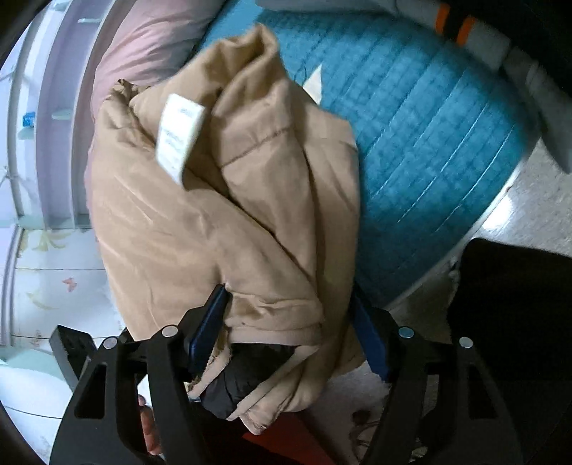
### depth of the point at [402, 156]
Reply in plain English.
Approximately 115mm.

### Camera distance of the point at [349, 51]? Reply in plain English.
The camera is 124mm from the point at [349, 51].

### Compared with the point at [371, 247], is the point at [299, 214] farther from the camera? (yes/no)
No.

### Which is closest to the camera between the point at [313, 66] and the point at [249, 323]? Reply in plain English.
The point at [249, 323], I think.

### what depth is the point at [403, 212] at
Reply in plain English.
Depth: 122mm.

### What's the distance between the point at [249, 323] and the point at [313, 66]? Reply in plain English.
It's about 196mm.

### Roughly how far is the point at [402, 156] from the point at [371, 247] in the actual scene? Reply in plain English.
The distance is about 63mm.

